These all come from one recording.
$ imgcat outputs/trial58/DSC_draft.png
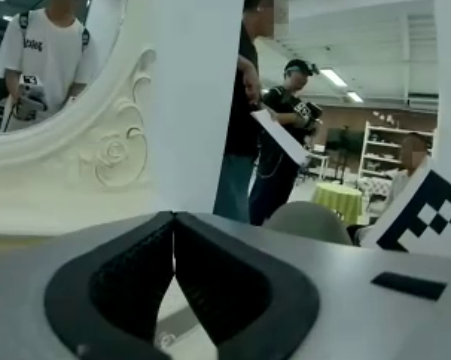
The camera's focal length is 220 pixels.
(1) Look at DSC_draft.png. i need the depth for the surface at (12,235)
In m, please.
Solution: 0.24 m
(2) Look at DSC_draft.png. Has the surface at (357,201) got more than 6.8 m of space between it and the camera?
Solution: no
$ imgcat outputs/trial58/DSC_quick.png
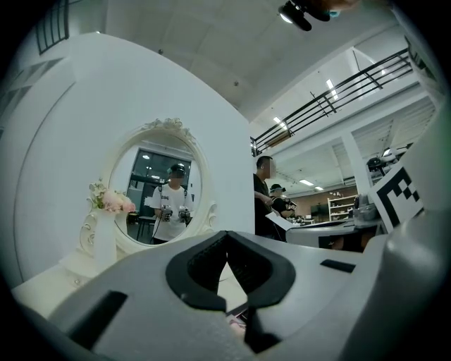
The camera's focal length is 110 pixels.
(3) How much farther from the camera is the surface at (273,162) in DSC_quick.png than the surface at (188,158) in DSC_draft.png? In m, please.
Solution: 0.53 m
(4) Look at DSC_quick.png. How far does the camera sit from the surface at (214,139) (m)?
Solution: 0.69 m
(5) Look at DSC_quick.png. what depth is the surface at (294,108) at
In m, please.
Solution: 3.59 m
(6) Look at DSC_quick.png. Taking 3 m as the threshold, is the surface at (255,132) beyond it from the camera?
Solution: yes
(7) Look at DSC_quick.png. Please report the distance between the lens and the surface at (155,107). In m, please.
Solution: 0.49 m
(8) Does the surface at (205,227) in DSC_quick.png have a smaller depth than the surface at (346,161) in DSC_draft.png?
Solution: yes
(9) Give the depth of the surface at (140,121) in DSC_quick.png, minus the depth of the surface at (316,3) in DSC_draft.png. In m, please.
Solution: -1.60 m
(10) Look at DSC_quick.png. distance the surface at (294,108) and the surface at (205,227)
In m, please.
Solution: 5.47 m
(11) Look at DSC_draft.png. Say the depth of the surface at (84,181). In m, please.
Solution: 0.39 m
